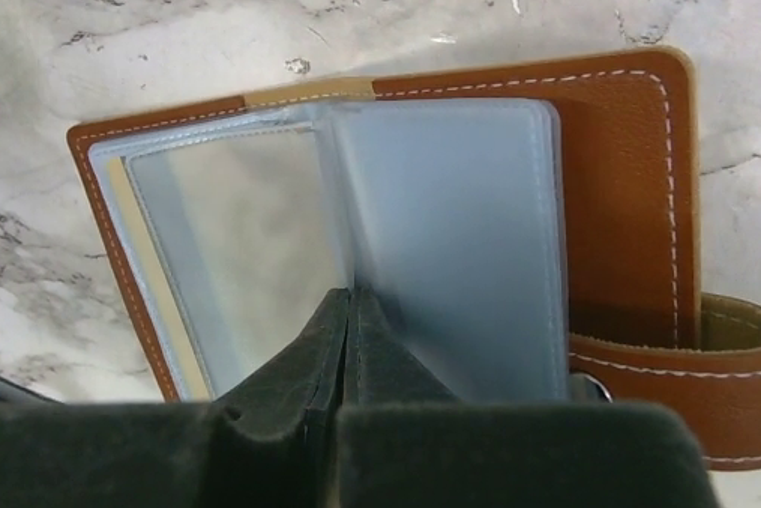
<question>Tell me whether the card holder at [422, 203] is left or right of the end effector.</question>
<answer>Hmm, right.</answer>
